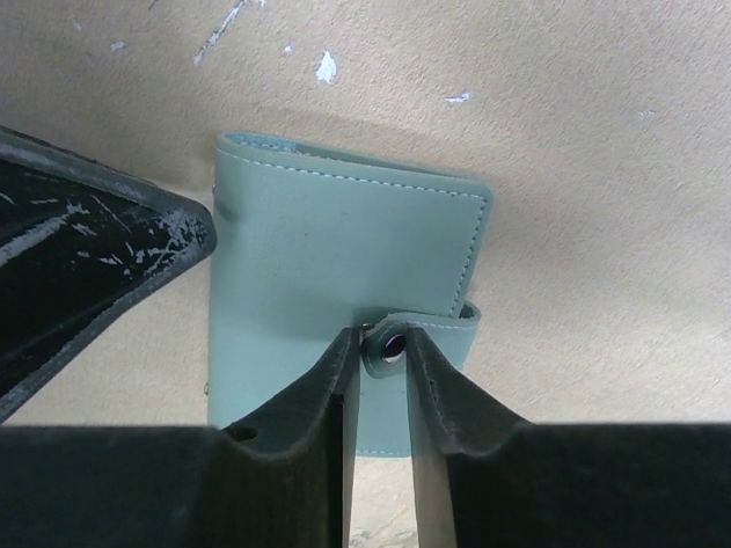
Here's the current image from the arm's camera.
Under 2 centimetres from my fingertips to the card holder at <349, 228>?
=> No
